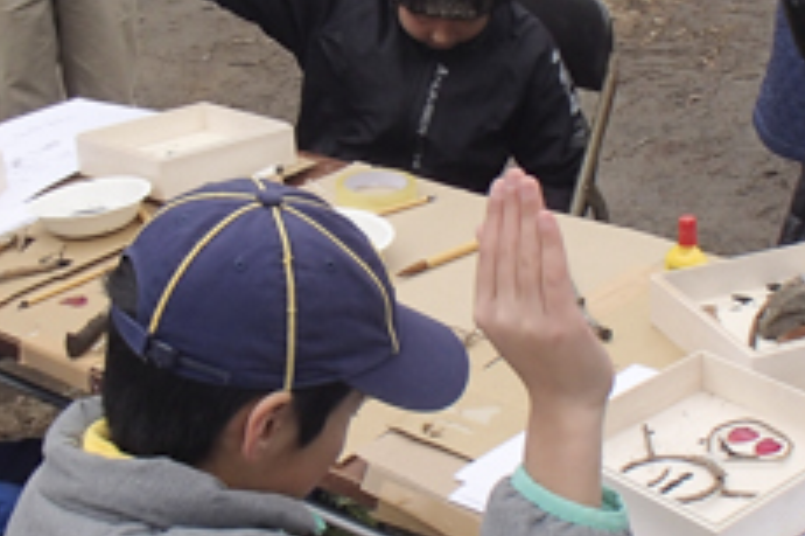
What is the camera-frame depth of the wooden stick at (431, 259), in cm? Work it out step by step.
Edge pixels: (395, 276), (477, 244)
Physical size across the line of sight ~ 15.8 cm
Size in pixels = sqrt((477 - 395)**2 + (276 - 244)**2) = 88 px
Focal length ~ 1420 px
Depth = focal length * physical size / size in pixels = 1420 * 15.8 / 88 = 255.0 cm
